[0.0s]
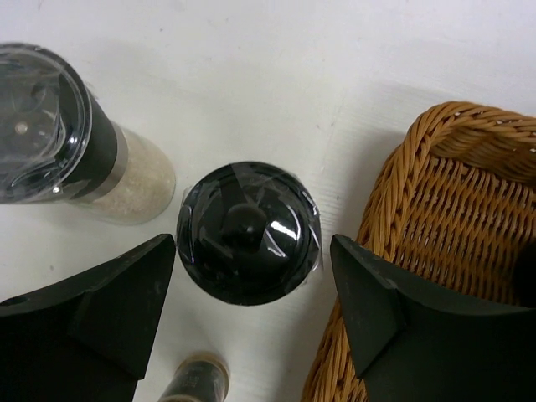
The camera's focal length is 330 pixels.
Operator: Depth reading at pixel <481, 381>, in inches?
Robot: 2.0 inches
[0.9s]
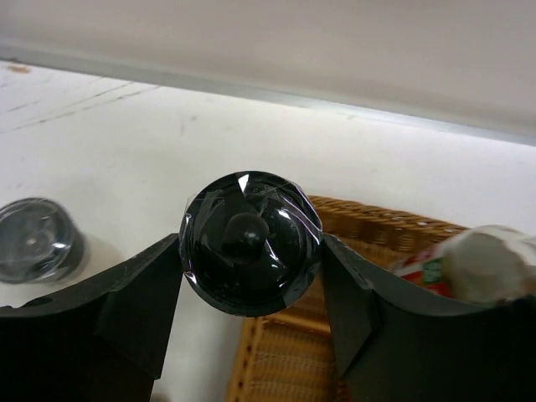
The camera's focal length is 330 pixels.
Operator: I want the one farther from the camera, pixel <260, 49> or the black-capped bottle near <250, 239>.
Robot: pixel <260, 49>
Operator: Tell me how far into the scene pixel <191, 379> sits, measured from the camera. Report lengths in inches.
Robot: 12.5 inches
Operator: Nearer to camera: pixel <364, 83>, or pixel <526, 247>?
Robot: pixel <526, 247>
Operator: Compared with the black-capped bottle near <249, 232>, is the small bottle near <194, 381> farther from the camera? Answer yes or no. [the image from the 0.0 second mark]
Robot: yes
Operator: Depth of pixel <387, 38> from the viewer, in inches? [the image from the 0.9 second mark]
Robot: 15.0 inches
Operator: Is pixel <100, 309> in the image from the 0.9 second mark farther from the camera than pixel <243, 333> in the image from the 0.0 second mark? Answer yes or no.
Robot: no
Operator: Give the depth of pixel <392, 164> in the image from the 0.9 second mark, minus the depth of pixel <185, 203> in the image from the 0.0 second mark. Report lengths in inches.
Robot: 11.5 inches
